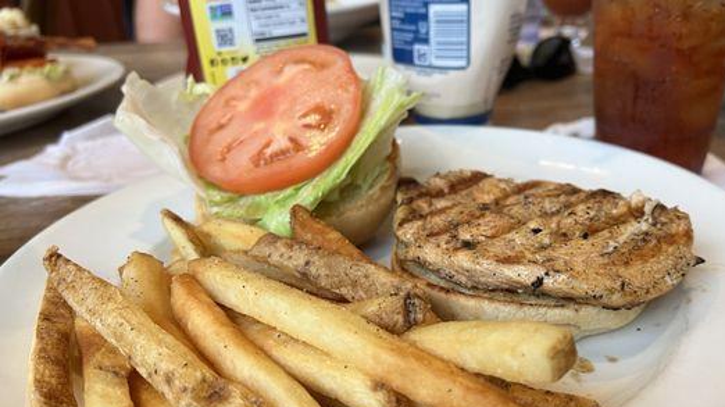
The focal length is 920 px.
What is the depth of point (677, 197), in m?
0.40
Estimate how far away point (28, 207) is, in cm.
46.4
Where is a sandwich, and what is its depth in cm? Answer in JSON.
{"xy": [536, 249], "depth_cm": 33.2}
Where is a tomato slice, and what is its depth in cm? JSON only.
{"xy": [278, 121], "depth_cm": 40.2}
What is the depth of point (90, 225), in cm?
40.6
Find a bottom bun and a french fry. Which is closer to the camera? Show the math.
Bottom bun: at (520, 311), depth ≈ 32.9 cm
French fry: at (171, 364), depth ≈ 27.8 cm
Depths: 27.8 < 32.9
Closer to the camera: french fry
